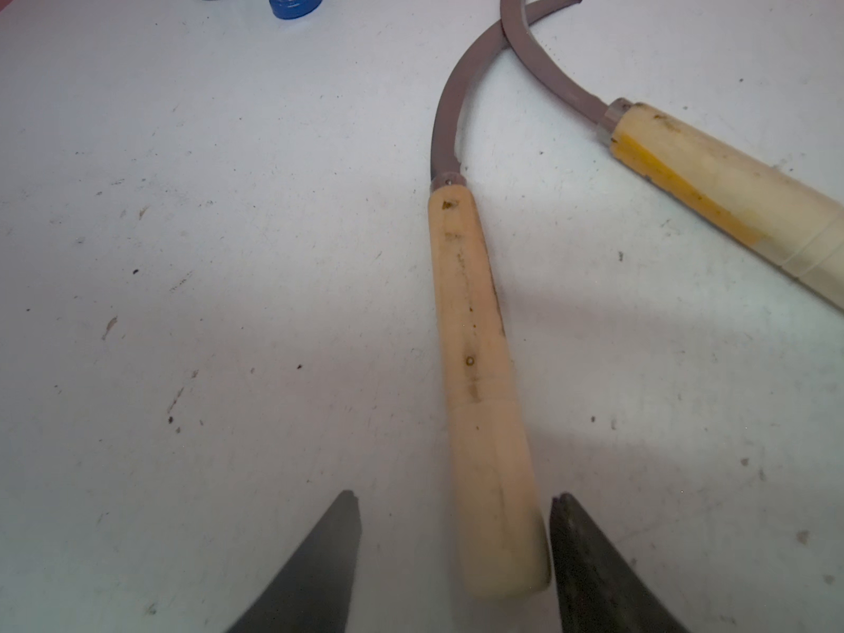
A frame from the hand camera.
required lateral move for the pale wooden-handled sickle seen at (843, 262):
Right.
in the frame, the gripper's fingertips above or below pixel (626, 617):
Above.
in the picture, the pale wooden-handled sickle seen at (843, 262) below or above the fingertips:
Above.
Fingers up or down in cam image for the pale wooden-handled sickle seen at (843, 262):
Up.
